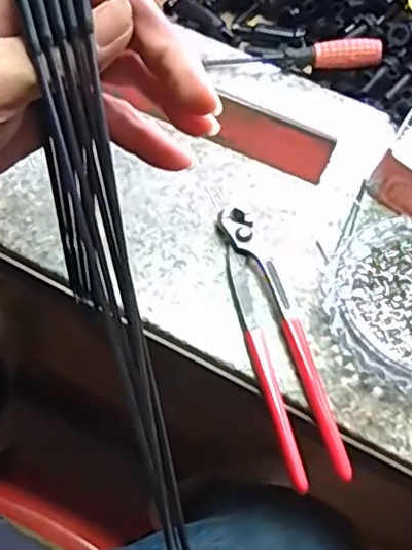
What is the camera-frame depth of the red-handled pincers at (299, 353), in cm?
42.6
